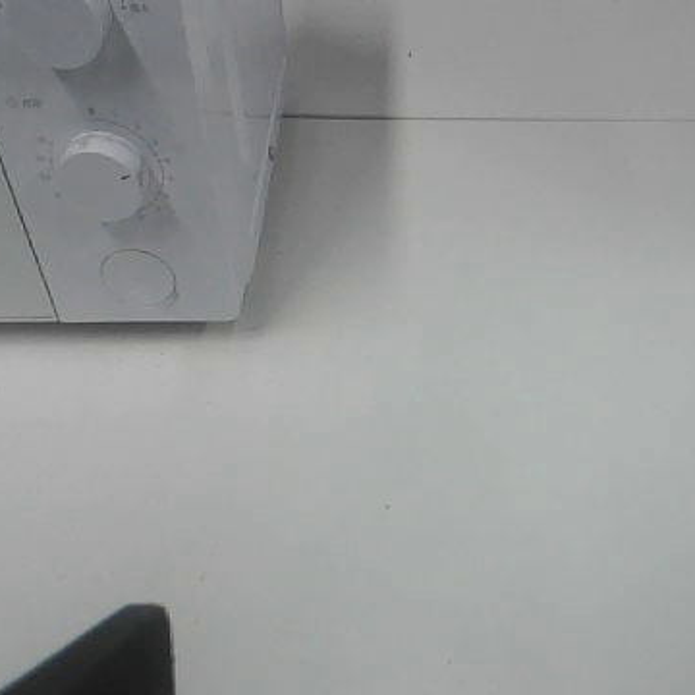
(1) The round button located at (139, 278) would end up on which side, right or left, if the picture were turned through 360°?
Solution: left
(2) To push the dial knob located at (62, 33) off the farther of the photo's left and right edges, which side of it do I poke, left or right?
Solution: left
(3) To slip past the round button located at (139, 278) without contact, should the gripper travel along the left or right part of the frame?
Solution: right
